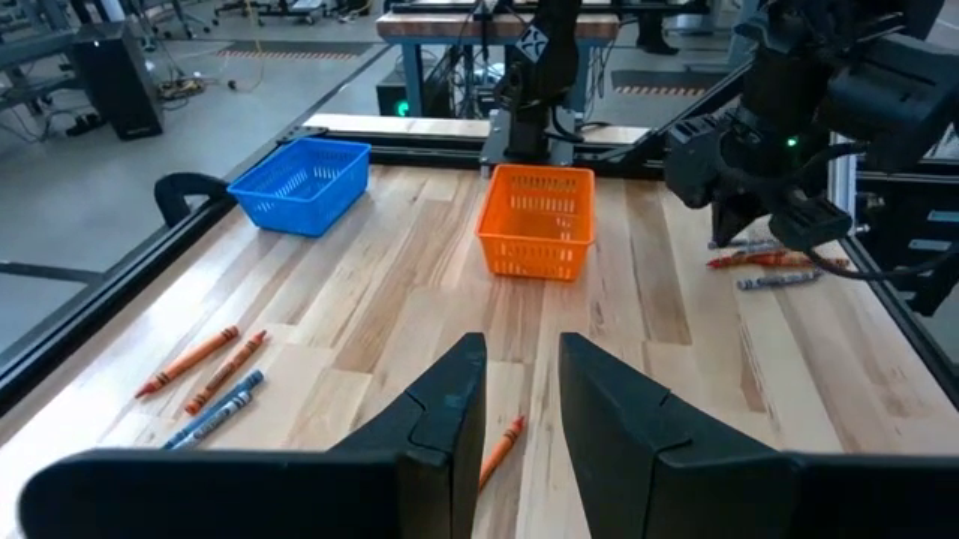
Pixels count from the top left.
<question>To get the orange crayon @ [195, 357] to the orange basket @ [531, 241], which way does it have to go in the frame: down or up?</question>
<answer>up</answer>
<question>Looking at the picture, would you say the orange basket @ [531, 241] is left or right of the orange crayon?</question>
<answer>right</answer>
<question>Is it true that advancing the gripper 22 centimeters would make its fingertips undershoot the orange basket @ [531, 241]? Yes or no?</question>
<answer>yes</answer>
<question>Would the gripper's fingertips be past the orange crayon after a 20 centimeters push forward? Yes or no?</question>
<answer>no</answer>
